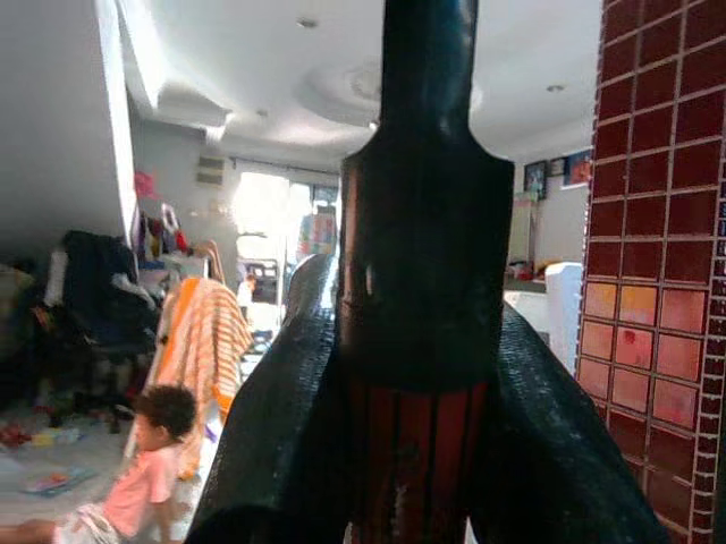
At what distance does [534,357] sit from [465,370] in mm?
11

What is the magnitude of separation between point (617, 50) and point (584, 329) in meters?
0.366

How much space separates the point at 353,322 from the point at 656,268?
586mm

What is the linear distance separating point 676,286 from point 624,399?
0.497 ft

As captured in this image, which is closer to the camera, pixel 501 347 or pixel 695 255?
pixel 501 347

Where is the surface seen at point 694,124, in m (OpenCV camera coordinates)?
(0.358, -0.160, 0.498)

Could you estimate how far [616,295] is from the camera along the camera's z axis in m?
0.583

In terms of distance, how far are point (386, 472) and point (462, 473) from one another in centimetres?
1.0

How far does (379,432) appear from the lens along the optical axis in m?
0.062

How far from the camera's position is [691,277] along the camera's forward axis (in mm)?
499

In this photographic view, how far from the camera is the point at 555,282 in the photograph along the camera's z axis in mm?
867

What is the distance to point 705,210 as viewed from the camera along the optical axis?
490 millimetres

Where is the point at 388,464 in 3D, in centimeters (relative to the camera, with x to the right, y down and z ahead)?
(0.3, 2.7, 6.3)

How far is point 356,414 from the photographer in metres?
0.063

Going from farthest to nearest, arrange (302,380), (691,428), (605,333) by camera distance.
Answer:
1. (605,333)
2. (691,428)
3. (302,380)

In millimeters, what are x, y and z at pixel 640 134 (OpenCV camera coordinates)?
(336, -167, 560)

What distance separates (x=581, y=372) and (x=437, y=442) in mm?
642

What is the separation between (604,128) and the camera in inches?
24.08

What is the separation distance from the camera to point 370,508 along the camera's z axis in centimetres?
6.6

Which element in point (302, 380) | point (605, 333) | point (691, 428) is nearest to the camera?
point (302, 380)

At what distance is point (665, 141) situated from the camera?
530 mm

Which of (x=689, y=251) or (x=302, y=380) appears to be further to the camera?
(x=689, y=251)

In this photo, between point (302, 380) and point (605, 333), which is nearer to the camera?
point (302, 380)
